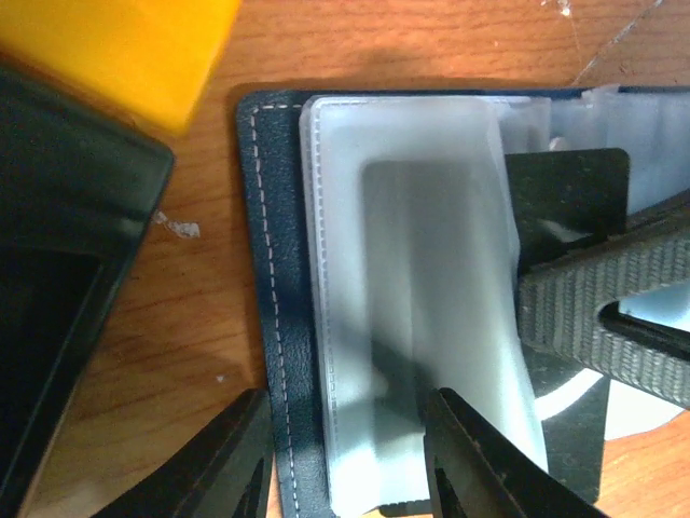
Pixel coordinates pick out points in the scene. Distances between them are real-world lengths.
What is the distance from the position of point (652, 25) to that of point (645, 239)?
7.8 cm

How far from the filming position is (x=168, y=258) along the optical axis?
8.4cm

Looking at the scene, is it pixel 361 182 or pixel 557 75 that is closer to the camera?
pixel 361 182

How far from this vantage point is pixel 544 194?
0.307 feet

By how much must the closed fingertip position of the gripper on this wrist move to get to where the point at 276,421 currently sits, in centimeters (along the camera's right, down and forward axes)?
(-1.6, 0.2, 0.0)

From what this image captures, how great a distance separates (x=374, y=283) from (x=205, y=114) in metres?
0.047

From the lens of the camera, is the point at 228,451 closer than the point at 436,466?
Yes

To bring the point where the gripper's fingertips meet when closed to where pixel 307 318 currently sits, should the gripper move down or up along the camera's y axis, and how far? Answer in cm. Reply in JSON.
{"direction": "up", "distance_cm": 2.2}

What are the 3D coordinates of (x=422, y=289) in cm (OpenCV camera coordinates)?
(1.7, 0.6, 9.1)

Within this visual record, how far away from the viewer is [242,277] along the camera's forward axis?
0.090 m

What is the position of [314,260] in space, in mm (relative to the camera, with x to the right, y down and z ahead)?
(-6, 0, 86)

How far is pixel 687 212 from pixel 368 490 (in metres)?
0.090

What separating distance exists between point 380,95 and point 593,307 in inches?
2.38

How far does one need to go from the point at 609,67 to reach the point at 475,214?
0.067 metres

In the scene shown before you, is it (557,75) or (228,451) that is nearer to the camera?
(228,451)

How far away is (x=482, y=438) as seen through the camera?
0.069 m

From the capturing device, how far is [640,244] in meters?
0.078

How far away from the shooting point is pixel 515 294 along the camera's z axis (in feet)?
0.319

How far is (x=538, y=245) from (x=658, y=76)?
0.242 ft

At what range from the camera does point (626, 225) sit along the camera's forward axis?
0.300 feet

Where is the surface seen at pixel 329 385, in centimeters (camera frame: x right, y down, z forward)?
(-0.3, 2.7, 9.1)

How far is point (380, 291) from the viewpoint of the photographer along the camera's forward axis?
0.292ft

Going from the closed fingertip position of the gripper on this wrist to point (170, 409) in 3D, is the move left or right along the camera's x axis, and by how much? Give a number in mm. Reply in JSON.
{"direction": "left", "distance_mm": 38}

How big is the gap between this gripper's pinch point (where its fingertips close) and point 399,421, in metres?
0.012

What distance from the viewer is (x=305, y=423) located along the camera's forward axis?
0.096 m
